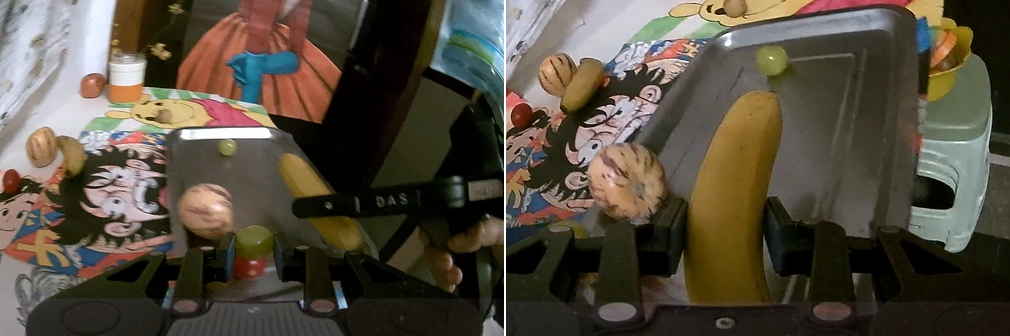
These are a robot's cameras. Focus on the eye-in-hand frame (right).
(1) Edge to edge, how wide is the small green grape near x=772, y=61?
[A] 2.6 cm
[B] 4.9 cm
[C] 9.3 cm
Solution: [A]
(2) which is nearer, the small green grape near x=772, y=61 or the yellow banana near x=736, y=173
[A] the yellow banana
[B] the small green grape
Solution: [A]
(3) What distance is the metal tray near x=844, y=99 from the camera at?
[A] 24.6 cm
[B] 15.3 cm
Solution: [A]
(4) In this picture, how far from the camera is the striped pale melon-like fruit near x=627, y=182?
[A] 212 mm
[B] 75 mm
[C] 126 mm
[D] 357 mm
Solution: [A]
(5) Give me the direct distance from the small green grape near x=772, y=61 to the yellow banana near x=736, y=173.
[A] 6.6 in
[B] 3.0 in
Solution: [A]
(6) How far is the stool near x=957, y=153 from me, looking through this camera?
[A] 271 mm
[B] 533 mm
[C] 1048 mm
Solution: [B]
